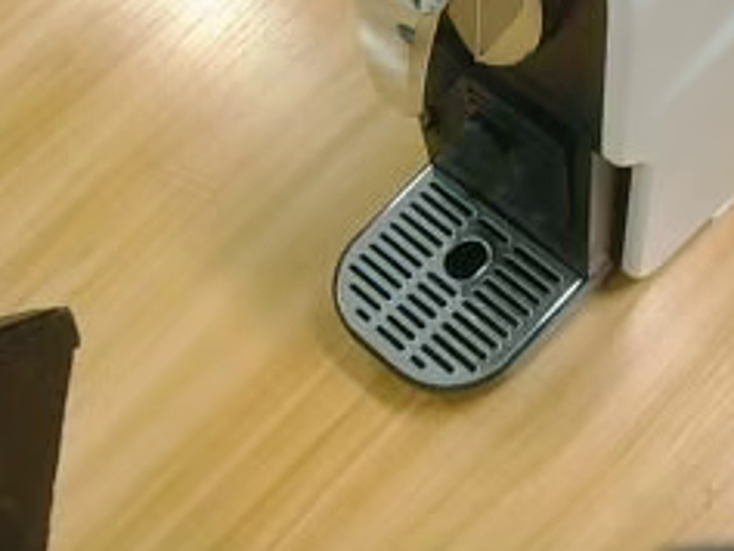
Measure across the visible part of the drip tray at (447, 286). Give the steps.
Real span ≈ 8.1 cm
Edge pixels: (366, 229), (521, 348)
Span in the image = √((521 − 366)² + (348 − 229)²) = 195 px
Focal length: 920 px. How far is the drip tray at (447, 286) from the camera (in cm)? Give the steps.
Distance from the camera = focal length × real span ÷ span in the image = 920 × 8.1 ÷ 195 = 38.2 cm
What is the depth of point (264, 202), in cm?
41.4
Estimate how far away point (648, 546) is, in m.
0.339
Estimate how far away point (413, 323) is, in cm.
35.6
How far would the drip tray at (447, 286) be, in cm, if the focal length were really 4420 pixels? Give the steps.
Distance from the camera = focal length × real span ÷ span in the image = 4420 × 8.1 ÷ 195 = 183.6 cm
